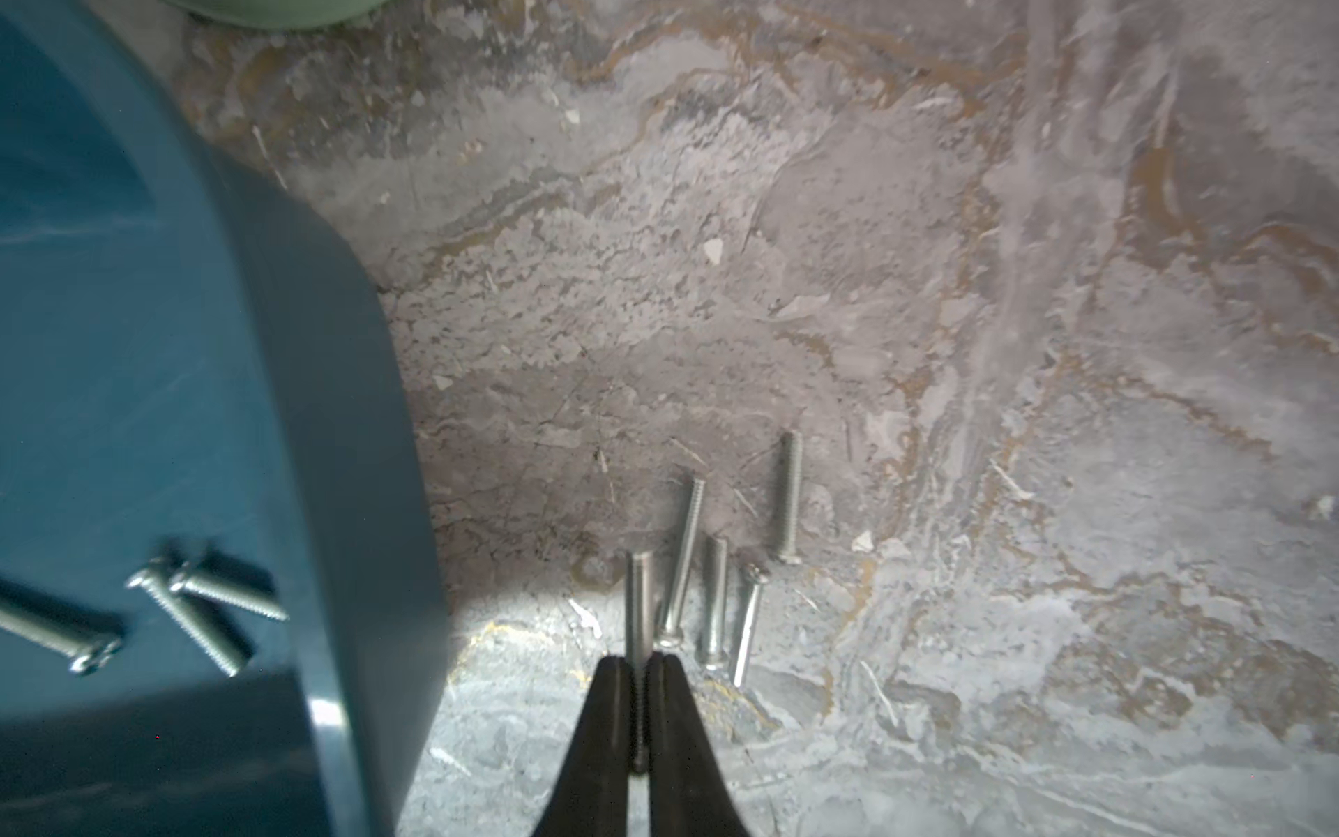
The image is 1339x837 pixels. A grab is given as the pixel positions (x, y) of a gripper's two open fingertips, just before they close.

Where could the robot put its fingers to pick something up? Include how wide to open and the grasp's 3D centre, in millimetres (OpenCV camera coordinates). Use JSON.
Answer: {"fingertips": [[674, 528], [865, 566]], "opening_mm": 56, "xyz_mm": [36, 35, 129]}

